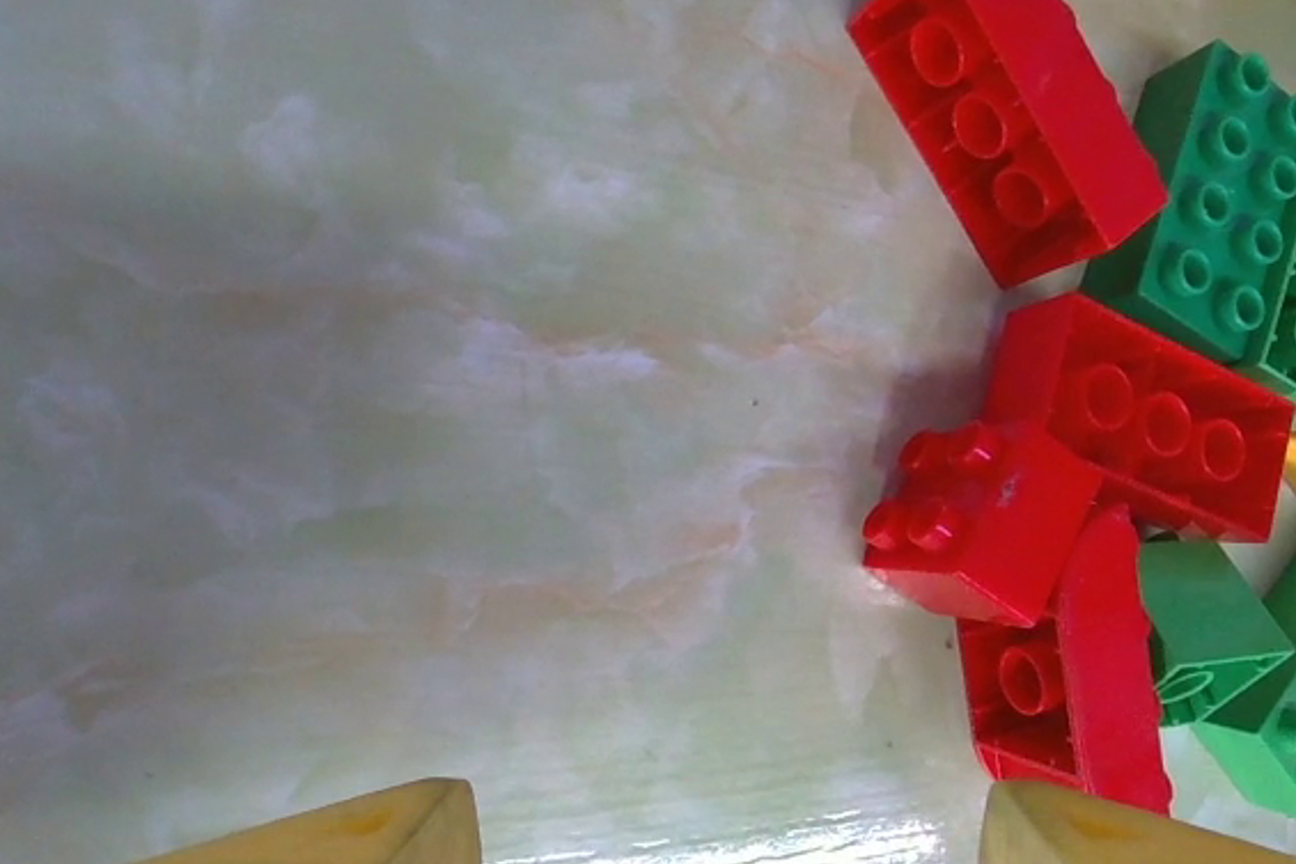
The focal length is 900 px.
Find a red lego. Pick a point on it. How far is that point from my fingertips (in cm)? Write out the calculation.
Where the fingertips would meet: at (728, 769), depth ≈ 9.5 cm
Red lego: at (971, 42), depth ≈ 16.5 cm
Ahead = object depth - fingertip depth = 16.5 - 9.5 = 7.0 cm
Right of the fingertips ≈ 4.6 cm
Down from the fingertips ≈ -11.2 cm
Straight-line distance = √(ahead² + right² + down²) = √(7.0² + 4.6² + (-11.2)²) = 14.0 cm
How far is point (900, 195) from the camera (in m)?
0.19
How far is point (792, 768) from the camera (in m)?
0.17
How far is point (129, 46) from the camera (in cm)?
13.7
